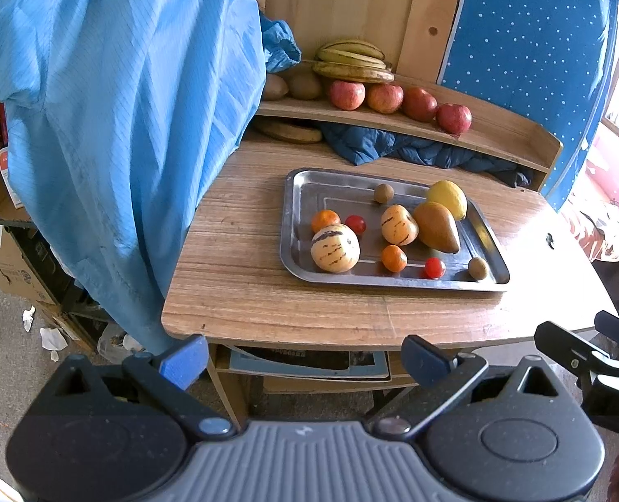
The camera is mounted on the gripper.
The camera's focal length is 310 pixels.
- is the steel tray at 301,183 behind the spot at 279,295 depth-wise
- yep
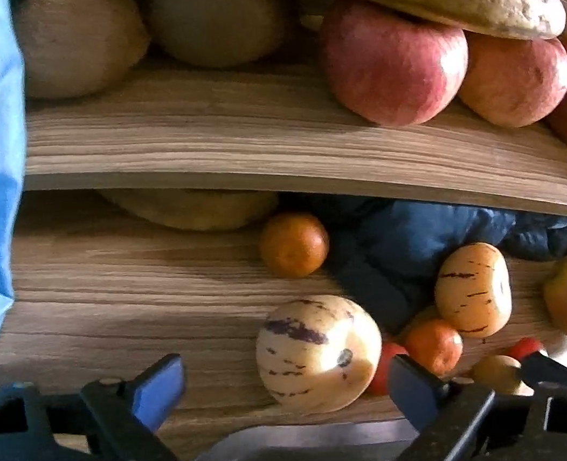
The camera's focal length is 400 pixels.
- is the spot at 419,6 behind the spot at 392,231 depth-wise
- nope
